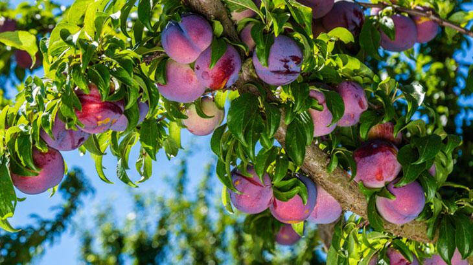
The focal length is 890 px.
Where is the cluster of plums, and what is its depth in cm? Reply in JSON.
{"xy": [283, 209], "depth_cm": 96.6}
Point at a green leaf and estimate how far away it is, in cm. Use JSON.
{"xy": [242, 115], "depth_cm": 85.4}
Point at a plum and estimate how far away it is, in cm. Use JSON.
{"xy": [45, 173], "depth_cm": 89.5}
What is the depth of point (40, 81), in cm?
81.7
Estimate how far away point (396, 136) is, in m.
0.96
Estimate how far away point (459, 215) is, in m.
0.98
